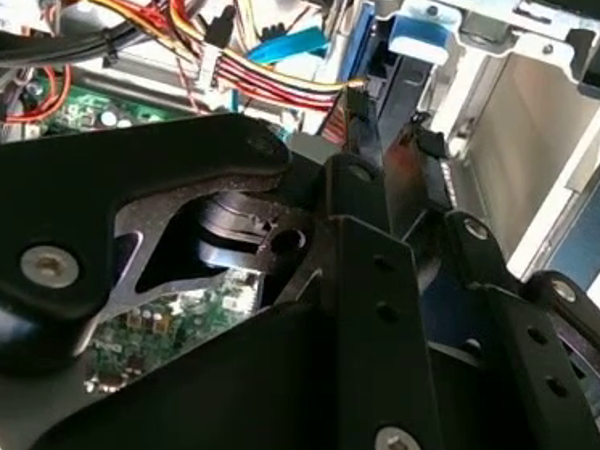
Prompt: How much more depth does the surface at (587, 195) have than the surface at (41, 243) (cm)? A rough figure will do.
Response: approximately 12 cm

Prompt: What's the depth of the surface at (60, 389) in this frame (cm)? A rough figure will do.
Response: approximately 7 cm

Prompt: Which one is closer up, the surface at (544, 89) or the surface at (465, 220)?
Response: the surface at (465, 220)

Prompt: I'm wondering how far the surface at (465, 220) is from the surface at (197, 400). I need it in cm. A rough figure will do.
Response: approximately 7 cm

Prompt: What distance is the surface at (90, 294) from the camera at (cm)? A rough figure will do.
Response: approximately 7 cm

